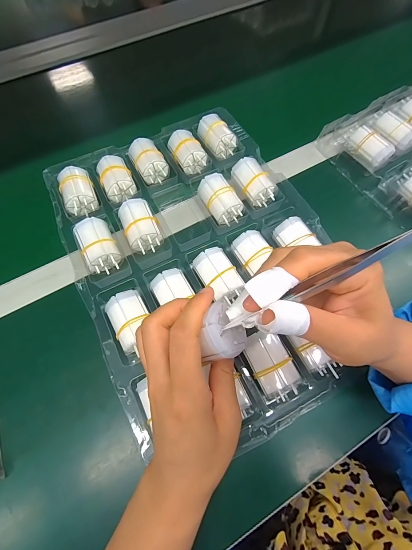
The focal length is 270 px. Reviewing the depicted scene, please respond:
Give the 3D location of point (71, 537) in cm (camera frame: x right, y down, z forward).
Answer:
(-17.7, 34.4, 35.8)

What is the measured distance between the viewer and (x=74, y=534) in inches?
14.27

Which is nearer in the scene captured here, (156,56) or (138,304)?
(138,304)

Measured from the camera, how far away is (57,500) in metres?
0.37

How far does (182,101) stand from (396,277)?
4.277 feet

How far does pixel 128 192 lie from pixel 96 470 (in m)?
0.42

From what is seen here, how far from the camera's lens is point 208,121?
397 mm

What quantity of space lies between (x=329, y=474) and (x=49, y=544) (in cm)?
34.9

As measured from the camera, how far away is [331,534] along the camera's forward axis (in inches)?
8.70

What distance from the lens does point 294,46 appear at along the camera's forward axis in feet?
4.92

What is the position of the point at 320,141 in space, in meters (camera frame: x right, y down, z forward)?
(0.173, -0.202, 0.412)

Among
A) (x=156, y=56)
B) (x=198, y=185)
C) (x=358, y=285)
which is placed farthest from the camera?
(x=156, y=56)

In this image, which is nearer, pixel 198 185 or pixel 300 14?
pixel 198 185

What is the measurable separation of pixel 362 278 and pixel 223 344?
9.2cm

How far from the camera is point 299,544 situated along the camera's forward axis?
227mm

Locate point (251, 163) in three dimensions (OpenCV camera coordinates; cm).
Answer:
(5.9, -14.5, 35.5)

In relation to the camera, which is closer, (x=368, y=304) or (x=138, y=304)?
(x=368, y=304)

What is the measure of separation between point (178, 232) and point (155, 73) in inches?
47.43

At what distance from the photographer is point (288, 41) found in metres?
1.44

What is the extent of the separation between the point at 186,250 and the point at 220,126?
0.19 metres

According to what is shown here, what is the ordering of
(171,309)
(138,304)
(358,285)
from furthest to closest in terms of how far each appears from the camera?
(138,304) → (171,309) → (358,285)

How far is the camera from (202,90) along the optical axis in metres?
1.33

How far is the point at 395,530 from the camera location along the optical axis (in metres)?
0.20
